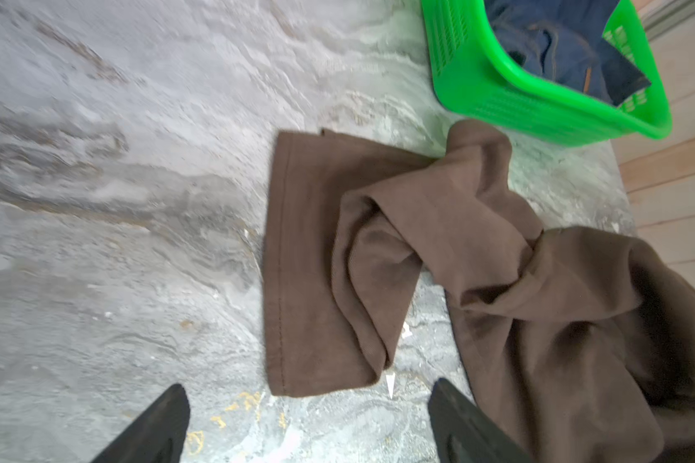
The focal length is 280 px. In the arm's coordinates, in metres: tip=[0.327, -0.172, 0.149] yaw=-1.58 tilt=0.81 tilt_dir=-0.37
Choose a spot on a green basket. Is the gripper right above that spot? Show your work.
Green basket: pixel (484, 86)
Where the gripper would land: (243, 355)
Gap right in the picture ≈ 0.239 m
Gap up in the picture ≈ 0.259 m
Picture right, in the arm's axes = (cos(yaw), sin(yaw)) = (cos(-1.58), sin(-1.58)) = (-0.009, -1.000)
Picture up, in the arm's axes = (-sin(yaw), cos(yaw)) = (1.000, -0.009)
Move = gap right × picture right + gap up × picture up = 0.239 × (-0.009, -1.000) + 0.259 × (1.000, -0.009) = (0.257, -0.241) m
Target = tip + move = (0.327, -0.172) + (0.257, -0.241) = (0.584, -0.413) m
Distance to move = √(0.257² + (-0.241)²) = 0.352 m
Lined up (within 0.02 m)? 0.352 ≥ 0.02, so no
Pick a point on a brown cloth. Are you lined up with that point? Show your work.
Brown cloth: pixel (586, 331)
Where the gripper would land: (243, 355)
Gap right in the picture ≈ 0.377 m
Gap up in the picture ≈ 0.013 m
Picture right, in the arm's axes = (cos(yaw), sin(yaw)) = (cos(-1.58), sin(-1.58)) = (-0.009, -1.000)
Picture up, in the arm's axes = (-sin(yaw), cos(yaw)) = (1.000, -0.009)
Move = gap right × picture right + gap up × picture up = 0.377 × (-0.009, -1.000) + 0.013 × (1.000, -0.009) = (0.010, -0.377) m
Target = tip + move = (0.327, -0.172) + (0.010, -0.377) = (0.337, -0.549) m
Distance to move = √(0.010² + (-0.377)²) = 0.377 m
Lined up (within 0.02 m)? 0.377 ≥ 0.02, so no
